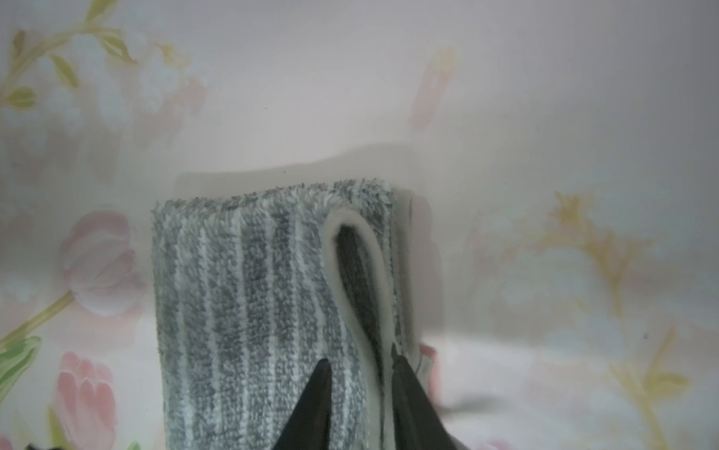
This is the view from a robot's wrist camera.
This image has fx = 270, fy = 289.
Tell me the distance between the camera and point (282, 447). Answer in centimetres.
6.1
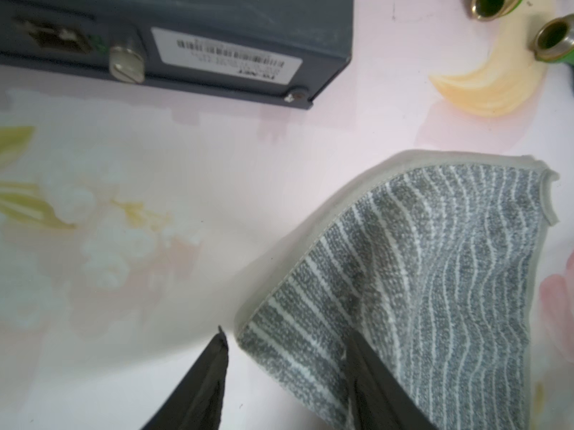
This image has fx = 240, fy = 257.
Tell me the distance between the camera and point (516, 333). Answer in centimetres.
16.6
